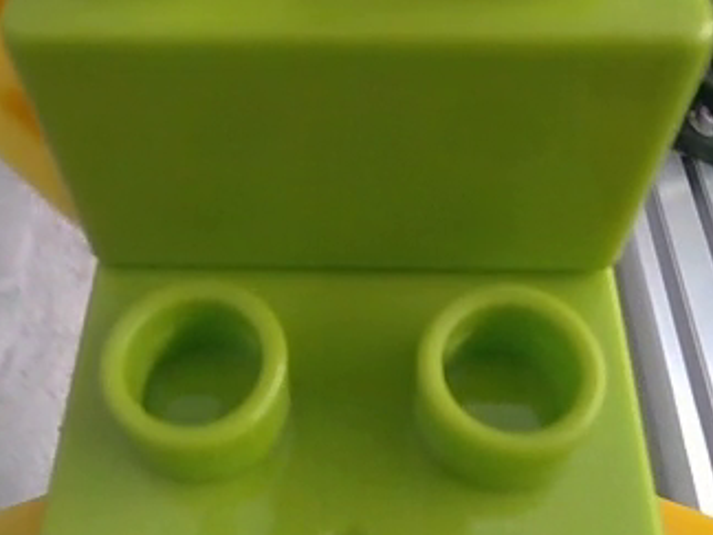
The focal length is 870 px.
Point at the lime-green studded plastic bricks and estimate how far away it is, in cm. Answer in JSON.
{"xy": [355, 31], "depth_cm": 4.3}
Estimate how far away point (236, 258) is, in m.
0.056
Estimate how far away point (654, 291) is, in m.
0.304
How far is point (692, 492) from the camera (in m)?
0.250
